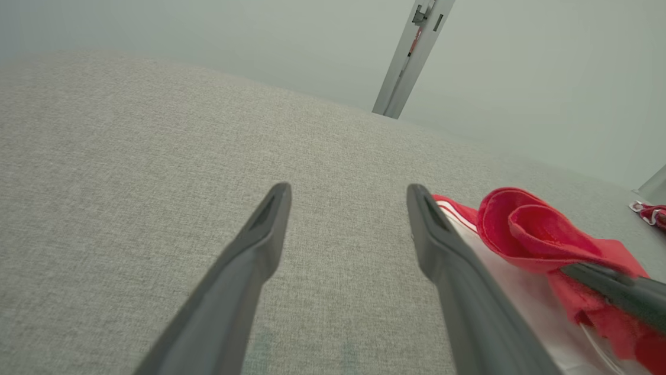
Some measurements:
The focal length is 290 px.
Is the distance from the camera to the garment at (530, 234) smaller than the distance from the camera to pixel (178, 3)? Yes.
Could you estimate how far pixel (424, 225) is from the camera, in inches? 3.3 inches.
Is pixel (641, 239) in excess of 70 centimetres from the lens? No.
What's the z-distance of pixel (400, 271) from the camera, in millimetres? 210 millimetres.
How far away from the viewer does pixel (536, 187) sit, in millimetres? 373 millimetres.
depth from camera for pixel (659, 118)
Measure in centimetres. 75.2 centimetres.
